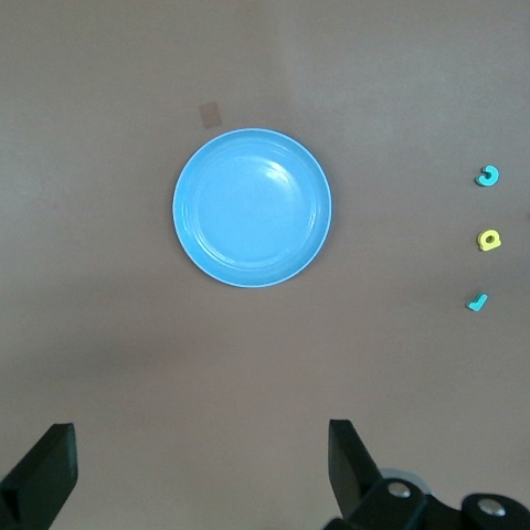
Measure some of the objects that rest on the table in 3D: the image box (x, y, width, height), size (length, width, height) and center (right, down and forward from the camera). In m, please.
blue plate: [173, 129, 158, 158]; [0.193, 0.192, 0.019]; [-0.017, -0.070, 0.548] m

